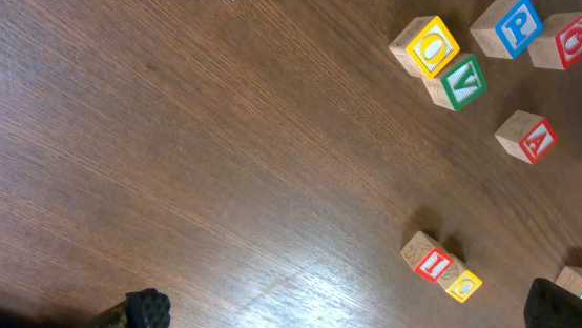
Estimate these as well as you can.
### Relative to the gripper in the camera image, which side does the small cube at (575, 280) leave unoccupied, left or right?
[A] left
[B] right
[A]

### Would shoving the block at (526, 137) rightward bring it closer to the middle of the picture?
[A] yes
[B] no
[B]

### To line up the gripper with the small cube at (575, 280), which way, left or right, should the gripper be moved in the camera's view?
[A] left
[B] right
[B]

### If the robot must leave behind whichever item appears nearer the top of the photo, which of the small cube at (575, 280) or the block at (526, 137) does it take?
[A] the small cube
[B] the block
[A]

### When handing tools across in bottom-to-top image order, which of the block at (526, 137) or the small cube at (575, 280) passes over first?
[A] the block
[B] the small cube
[B]

